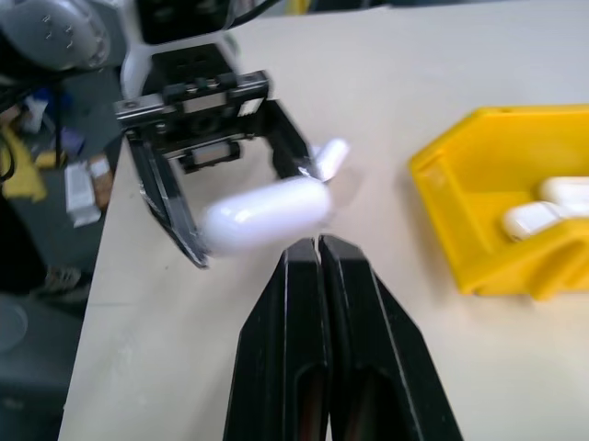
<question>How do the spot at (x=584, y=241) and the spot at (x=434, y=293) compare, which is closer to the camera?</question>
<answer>spot at (x=584, y=241)</answer>
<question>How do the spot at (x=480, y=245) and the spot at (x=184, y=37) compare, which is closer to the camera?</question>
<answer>spot at (x=184, y=37)</answer>
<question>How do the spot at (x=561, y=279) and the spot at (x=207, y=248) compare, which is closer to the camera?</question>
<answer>spot at (x=207, y=248)</answer>
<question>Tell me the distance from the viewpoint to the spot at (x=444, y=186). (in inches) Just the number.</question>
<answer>10.2</answer>
